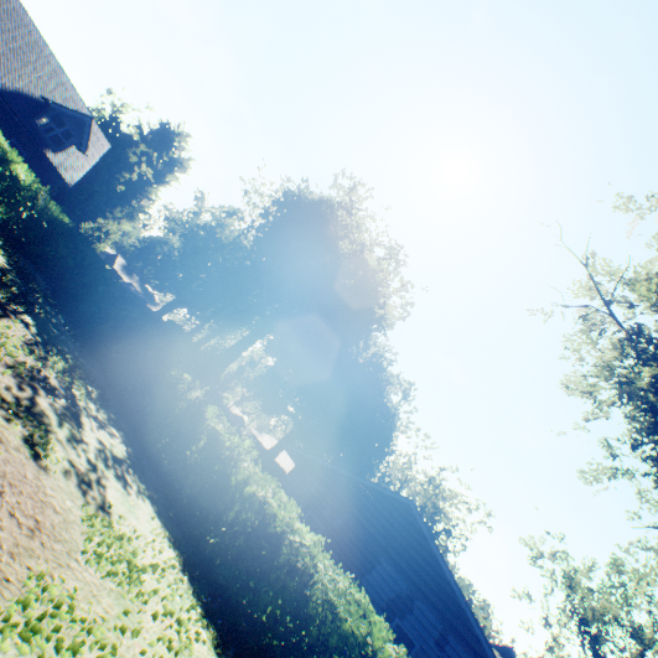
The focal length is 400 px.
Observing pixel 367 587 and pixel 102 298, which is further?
pixel 102 298

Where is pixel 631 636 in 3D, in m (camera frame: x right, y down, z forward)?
(23.17, 23.44, 31.04)

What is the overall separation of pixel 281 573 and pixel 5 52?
30706 mm

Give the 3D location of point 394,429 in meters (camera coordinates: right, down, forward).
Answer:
(9.40, 14.15, 57.06)

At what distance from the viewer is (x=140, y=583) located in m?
6.33

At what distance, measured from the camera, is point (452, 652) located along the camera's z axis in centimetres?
1318

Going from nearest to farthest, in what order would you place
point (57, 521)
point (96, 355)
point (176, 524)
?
1. point (57, 521)
2. point (176, 524)
3. point (96, 355)

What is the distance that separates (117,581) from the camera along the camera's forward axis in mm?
5805

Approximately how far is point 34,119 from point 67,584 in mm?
28206

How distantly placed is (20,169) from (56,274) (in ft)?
16.3

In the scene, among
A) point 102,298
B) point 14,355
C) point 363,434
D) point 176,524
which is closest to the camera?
point 14,355

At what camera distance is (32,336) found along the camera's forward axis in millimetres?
10336

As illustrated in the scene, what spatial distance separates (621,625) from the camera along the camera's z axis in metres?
31.3

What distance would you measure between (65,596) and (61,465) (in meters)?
2.66

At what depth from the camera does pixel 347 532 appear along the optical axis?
16.4 m

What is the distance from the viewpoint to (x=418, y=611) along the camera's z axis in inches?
555

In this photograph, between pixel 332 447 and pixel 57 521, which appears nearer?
pixel 57 521

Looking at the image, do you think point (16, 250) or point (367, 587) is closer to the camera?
point (367, 587)

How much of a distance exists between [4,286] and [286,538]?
33.5 feet

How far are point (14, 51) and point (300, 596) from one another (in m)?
31.9

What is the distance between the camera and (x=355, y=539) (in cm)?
1612

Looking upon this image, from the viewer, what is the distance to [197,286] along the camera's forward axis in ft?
234

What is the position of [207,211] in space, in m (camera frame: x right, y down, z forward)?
(-22.97, -22.48, 74.63)
